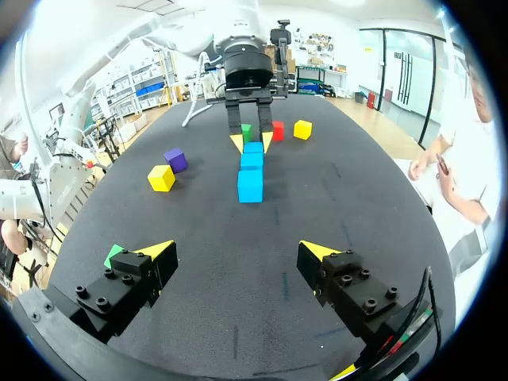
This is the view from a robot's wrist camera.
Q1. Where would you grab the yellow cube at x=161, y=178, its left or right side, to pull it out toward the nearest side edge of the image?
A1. left

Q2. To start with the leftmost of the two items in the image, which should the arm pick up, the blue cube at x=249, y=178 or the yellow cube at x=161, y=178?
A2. the yellow cube

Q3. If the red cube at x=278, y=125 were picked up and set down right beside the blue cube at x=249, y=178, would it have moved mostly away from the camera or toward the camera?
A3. toward the camera

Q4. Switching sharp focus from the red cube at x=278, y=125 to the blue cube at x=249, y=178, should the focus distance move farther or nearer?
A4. nearer

